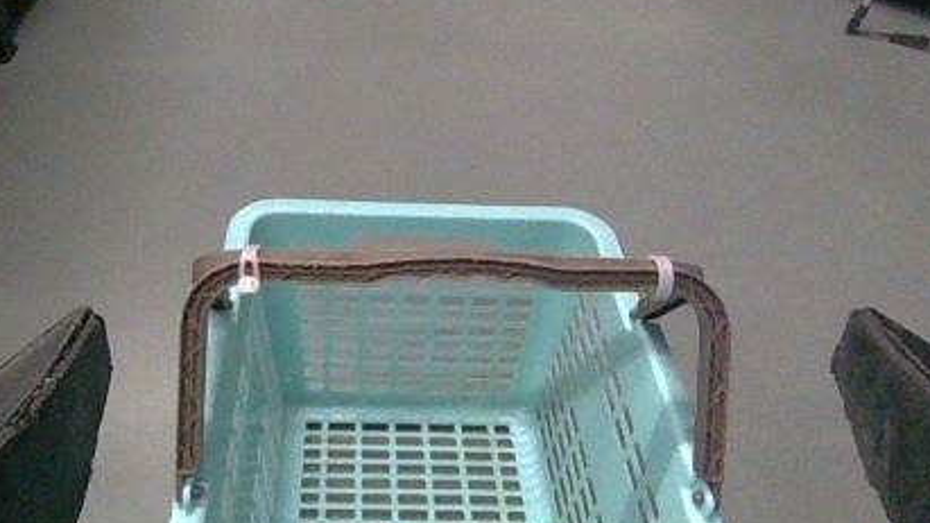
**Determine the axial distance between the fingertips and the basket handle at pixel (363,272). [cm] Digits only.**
27.9

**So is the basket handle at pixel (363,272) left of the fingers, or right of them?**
left

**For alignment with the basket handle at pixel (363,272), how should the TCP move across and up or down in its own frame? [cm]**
1.7 to the left and 20.0 down

